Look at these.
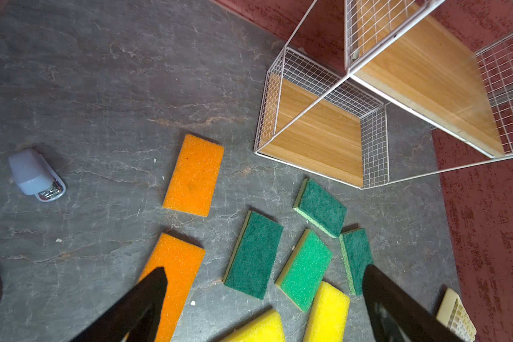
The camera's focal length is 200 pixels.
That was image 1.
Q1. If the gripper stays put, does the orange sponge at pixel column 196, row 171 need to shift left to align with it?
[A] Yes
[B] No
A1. B

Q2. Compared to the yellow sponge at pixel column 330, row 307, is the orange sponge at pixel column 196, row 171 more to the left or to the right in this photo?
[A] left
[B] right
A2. A

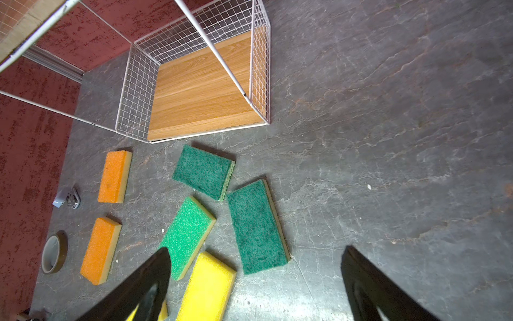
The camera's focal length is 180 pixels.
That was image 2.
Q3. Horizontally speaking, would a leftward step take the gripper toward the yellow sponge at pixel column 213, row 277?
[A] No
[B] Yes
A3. B

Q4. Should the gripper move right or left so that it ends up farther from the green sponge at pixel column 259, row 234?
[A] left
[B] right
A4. A

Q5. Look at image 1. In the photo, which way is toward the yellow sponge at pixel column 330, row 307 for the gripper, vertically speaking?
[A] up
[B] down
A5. B

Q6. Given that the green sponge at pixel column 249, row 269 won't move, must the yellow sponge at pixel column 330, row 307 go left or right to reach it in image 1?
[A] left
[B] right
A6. A

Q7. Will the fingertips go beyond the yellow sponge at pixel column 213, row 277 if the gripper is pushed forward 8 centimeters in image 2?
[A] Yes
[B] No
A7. B

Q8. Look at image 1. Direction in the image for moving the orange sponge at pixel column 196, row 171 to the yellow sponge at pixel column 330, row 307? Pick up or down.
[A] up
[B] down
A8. B

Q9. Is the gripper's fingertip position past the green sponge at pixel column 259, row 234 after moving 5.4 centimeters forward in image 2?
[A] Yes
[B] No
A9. B

